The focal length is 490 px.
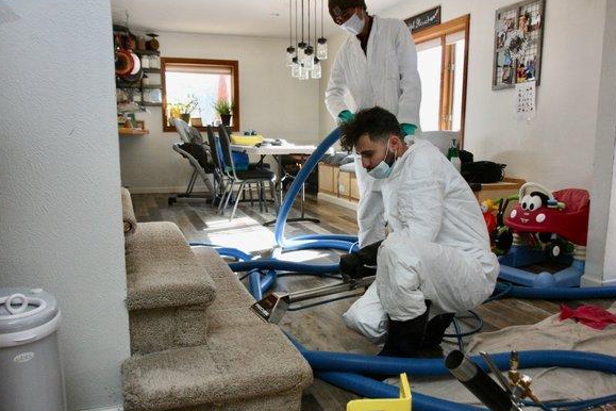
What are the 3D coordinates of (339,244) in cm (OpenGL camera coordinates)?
(24, -30, -373)

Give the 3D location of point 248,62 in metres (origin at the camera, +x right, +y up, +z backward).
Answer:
(-0.95, 2.29, -7.80)

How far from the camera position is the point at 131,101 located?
719 centimetres

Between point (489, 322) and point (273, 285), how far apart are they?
4.05 feet

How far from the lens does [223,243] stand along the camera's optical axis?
4141mm

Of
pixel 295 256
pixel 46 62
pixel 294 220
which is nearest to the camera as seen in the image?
pixel 46 62

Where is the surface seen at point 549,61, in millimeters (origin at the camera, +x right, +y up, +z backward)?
(1866, 1114, -3770)

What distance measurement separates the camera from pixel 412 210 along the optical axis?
1.81 metres

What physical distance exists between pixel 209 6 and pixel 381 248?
5.13 m

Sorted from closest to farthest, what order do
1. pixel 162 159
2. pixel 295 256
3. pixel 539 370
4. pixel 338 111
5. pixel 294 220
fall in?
pixel 539 370 < pixel 338 111 < pixel 295 256 < pixel 294 220 < pixel 162 159

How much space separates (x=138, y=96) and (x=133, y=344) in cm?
644

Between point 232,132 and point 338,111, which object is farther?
point 232,132

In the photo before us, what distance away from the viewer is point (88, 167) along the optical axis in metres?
1.33

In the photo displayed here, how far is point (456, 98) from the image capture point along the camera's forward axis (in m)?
5.19

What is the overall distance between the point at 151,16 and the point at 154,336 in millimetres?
5904

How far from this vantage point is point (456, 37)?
4.94m

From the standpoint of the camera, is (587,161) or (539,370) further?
(587,161)

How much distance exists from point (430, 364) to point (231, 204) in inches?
191

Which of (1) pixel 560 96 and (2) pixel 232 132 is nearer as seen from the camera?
(1) pixel 560 96

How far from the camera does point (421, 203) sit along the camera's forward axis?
1793 mm

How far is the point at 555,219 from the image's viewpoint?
309 cm

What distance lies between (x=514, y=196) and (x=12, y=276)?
3.26 metres

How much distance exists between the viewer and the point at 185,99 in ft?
25.3
